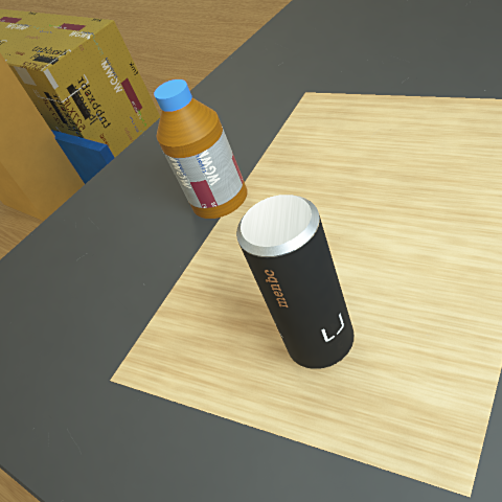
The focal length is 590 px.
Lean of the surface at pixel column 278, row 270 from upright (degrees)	0
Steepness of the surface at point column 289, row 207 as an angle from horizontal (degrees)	0
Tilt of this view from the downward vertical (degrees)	47
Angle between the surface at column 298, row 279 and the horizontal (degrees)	90
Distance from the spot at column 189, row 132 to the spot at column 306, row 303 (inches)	8.8
